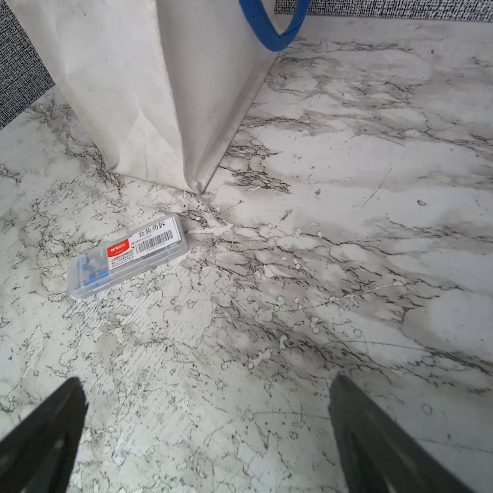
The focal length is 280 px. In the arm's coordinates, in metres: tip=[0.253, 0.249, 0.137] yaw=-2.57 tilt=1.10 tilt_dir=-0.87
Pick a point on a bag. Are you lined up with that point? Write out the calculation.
Bag: pixel (159, 69)
Spot straight below the gripper: (250, 424)
Error right in the picture ≈ -0.038 m
Error up in the picture ≈ 0.222 m
Picture right, in the arm's axes = (cos(yaw), sin(yaw)) = (cos(-2.57), sin(-2.57)) = (-0.841, -0.541)
Picture up, in the arm's axes = (-sin(yaw), cos(yaw)) = (0.541, -0.841)
Move = error right · picture right + error up · picture up = -0.038 · (-0.841, -0.541) + 0.222 · (0.541, -0.841) = (0.152, -0.166) m
Target = tip + move = (0.253, 0.249) + (0.152, -0.166) = (0.405, 0.083) m
Length of the move = √(0.152² + (-0.166)²) = 0.225 m
Lined up (within 0.02 m)? 0.225 ≥ 0.02, so no
